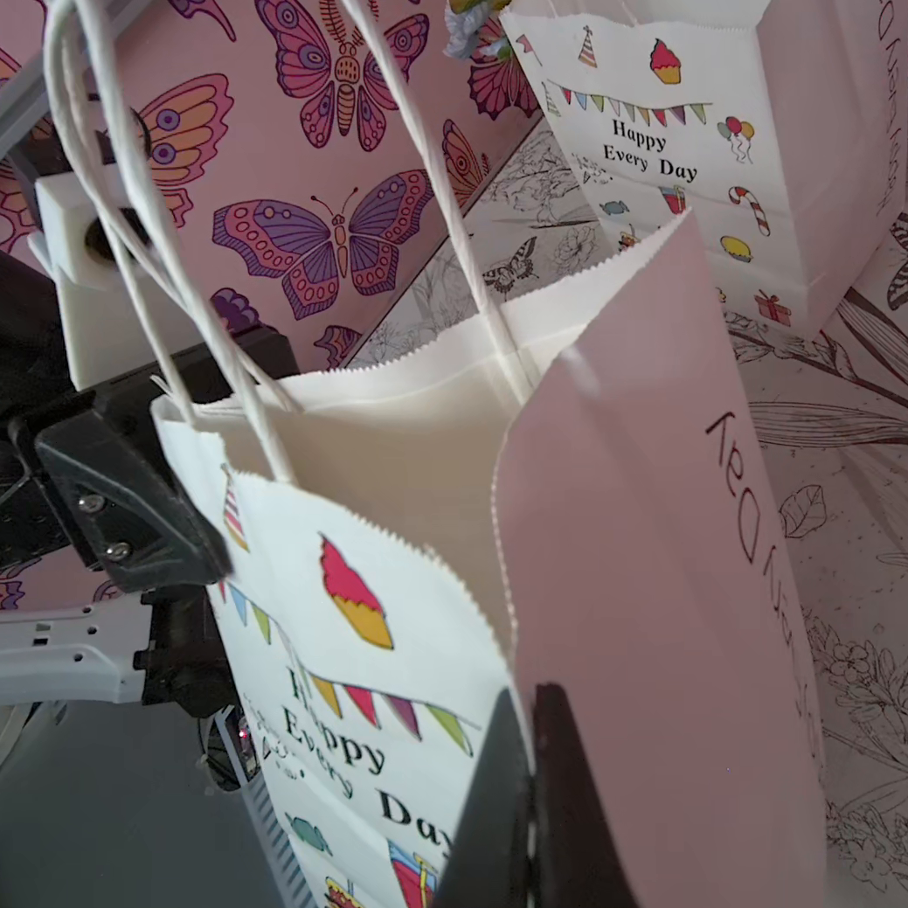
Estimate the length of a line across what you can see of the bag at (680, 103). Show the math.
Physical span ≈ 24.9 cm
Edges: (545, 103), (906, 103)
Span in the image = 906 - 545 = 361 px
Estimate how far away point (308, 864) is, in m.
0.213
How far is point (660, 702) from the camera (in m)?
0.113
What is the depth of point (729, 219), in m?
0.422
